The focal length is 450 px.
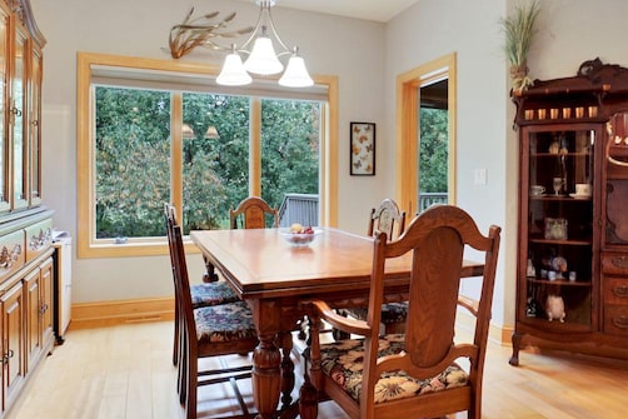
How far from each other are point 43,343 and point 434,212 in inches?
102

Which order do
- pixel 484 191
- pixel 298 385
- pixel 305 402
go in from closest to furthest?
pixel 305 402, pixel 298 385, pixel 484 191

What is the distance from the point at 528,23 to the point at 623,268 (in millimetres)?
1713

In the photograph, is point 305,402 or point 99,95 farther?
point 99,95

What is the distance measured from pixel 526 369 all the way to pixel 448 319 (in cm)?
169

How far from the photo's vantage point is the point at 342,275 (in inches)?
67.5

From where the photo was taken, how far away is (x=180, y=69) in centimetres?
385

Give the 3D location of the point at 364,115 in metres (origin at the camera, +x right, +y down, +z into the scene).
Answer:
(0.53, -0.97, 4.57)

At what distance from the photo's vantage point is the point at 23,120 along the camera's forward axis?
2533mm

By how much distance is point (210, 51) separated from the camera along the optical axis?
12.9ft

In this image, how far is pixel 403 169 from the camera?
4.43 metres

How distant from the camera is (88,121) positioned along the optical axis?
12.0 feet

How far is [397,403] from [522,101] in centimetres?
232

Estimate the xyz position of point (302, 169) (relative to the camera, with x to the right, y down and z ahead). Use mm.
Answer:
(-118, -408, 4495)

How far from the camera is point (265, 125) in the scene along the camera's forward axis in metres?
4.31

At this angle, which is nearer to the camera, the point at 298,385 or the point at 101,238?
the point at 298,385

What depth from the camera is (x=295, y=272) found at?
177cm

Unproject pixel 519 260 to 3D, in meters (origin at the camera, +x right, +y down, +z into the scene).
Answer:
(1.37, 0.34, 2.96)

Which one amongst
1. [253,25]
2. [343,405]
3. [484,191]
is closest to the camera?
[343,405]

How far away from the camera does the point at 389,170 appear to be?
4.59 m

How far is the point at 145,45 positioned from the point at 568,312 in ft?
12.5

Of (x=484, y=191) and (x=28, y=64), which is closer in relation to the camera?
(x=28, y=64)

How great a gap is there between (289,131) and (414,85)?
1326 millimetres
